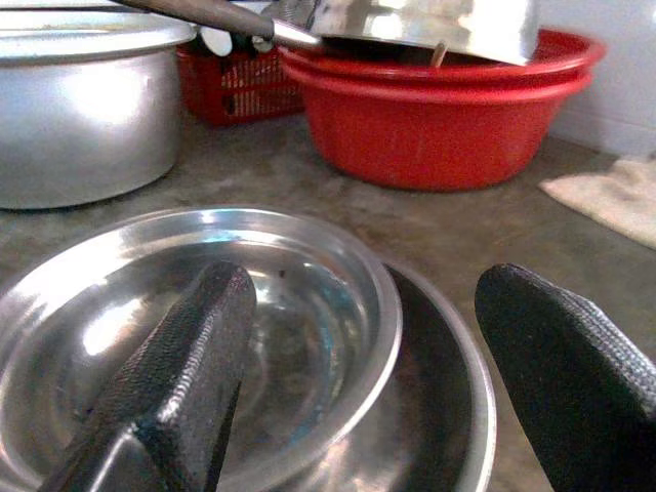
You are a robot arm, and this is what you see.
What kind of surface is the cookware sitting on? It's sitting on a dull grey-brown surface that looks like stone or concrete.
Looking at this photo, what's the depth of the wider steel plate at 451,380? 152 millimetres
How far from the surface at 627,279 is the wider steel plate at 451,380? 182 millimetres
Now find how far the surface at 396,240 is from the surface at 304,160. 160 millimetres
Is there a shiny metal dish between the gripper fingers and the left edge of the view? Yes, a shiny round metal dish is there on the left.
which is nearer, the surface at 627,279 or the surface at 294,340 the surface at 294,340
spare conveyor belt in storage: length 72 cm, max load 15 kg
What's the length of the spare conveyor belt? 72 cm
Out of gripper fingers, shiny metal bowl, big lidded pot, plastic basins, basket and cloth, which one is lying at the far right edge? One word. Cloth
